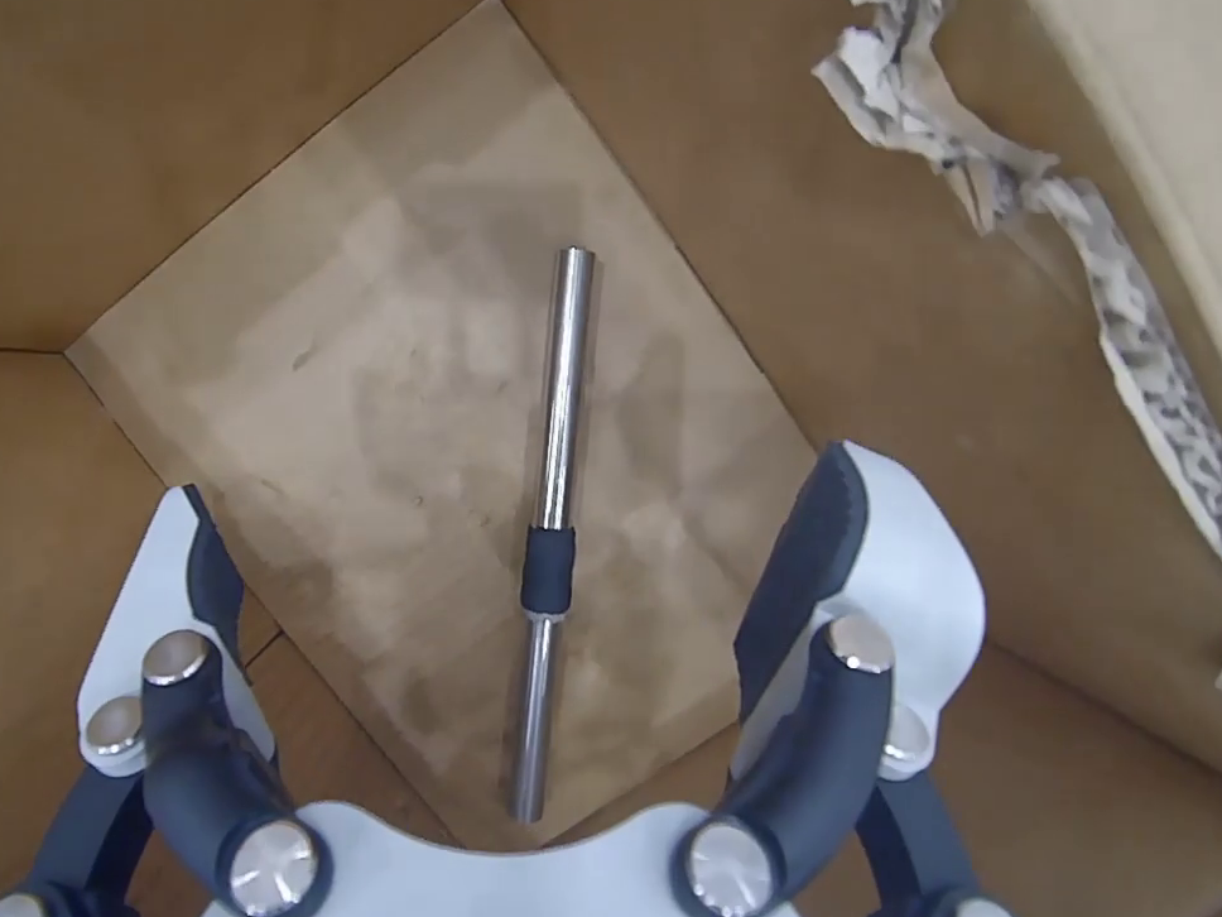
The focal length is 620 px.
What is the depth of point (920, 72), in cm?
9.2
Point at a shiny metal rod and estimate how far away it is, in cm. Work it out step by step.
Position in the image: (556, 467)
Edge pixels: (522, 822), (581, 247)
Size in the image = √((581 − 522)² + (822 − 247)²) = 578 px
True size ≈ 23.4 cm
Depth = focal length × true size ÷ size in the image = 620 × 23.4 ÷ 578 = 25.1 cm
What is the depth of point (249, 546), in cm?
25.3
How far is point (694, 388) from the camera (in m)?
0.248
